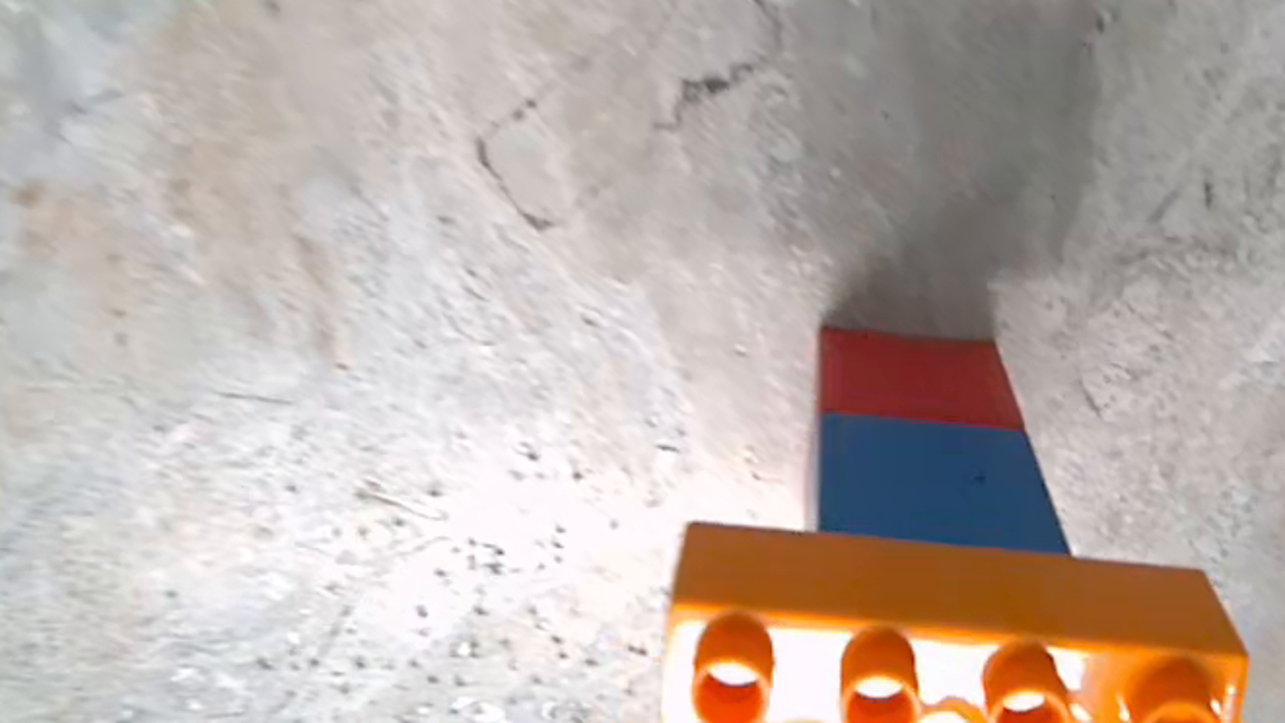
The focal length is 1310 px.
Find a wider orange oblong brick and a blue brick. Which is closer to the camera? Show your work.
Wider orange oblong brick: pixel (916, 652), depth ≈ 14.1 cm
Blue brick: pixel (916, 482), depth ≈ 17.8 cm
Comparison: 14.1 < 17.8
Closer: wider orange oblong brick
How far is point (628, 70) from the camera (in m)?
0.223
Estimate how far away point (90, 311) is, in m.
0.235
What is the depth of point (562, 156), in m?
0.227
